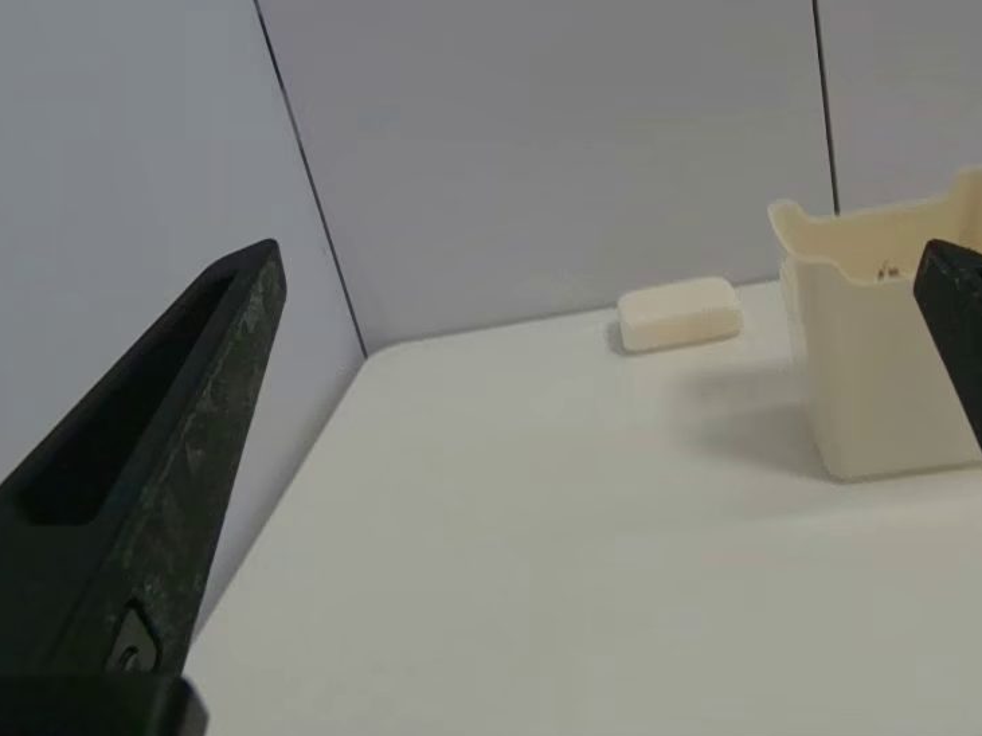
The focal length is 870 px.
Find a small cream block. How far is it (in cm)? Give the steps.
Pixel: (679, 314)
Edges: (618, 325), (740, 304)
Size in pixels = √((740 − 618)² + (325 − 304)²) = 124 px
Physical size ≈ 8.8 cm
Distance from the camera = focal length × physical size ÷ size in pixels = 870 × 8.8 ÷ 124 = 61.7 cm
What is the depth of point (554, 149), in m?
0.671
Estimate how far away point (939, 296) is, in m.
0.116
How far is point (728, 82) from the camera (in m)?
0.637
